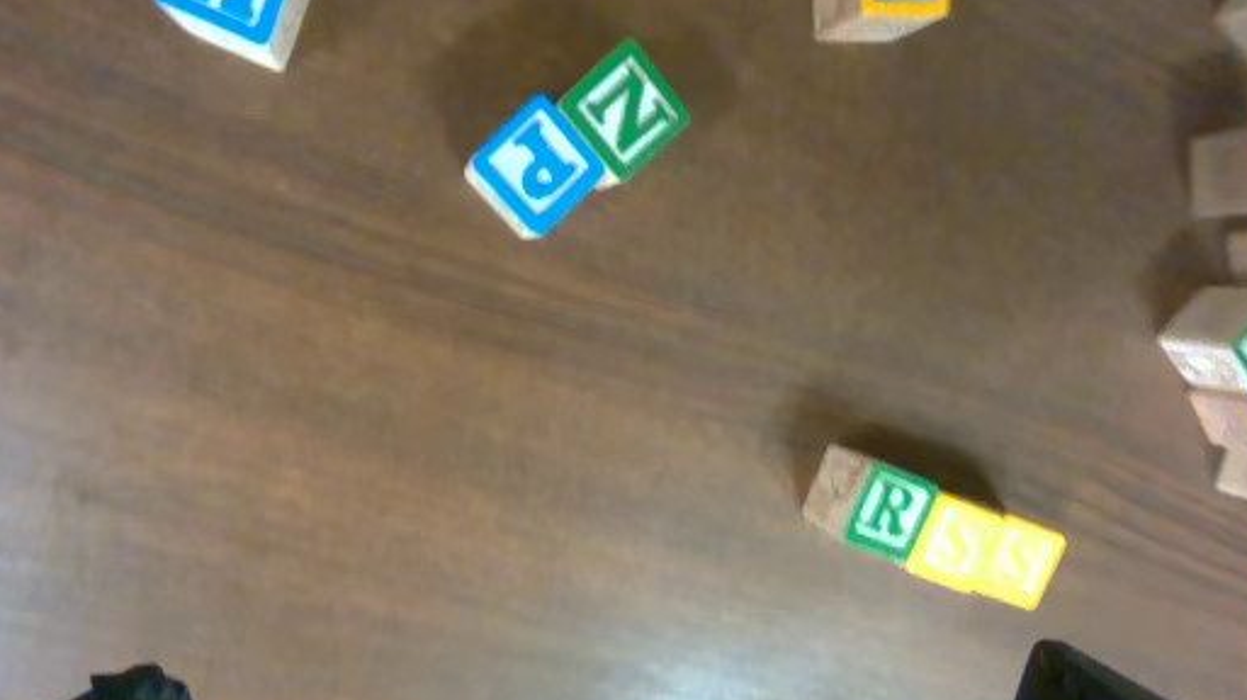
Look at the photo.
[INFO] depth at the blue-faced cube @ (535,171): 0.234m
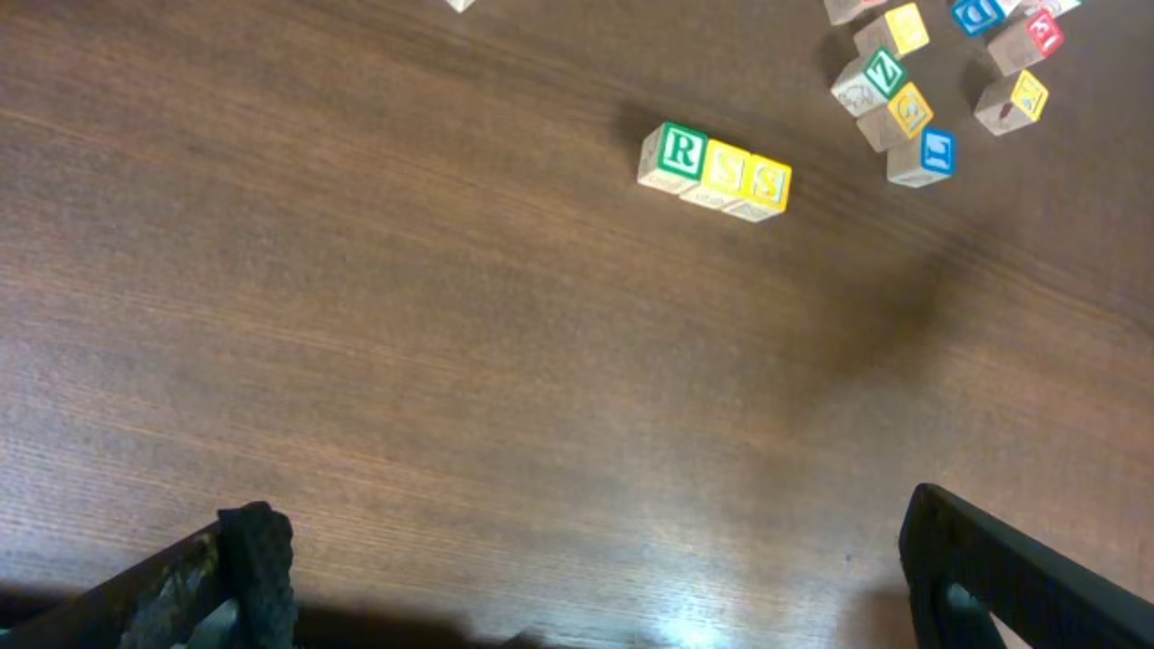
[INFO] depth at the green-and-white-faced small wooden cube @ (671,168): 0.347m
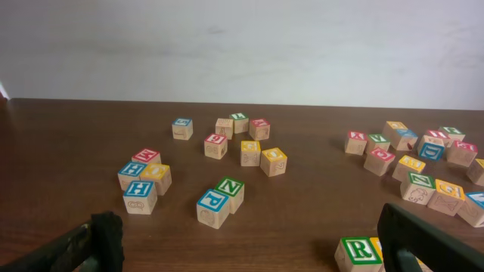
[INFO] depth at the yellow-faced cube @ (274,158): 0.376m
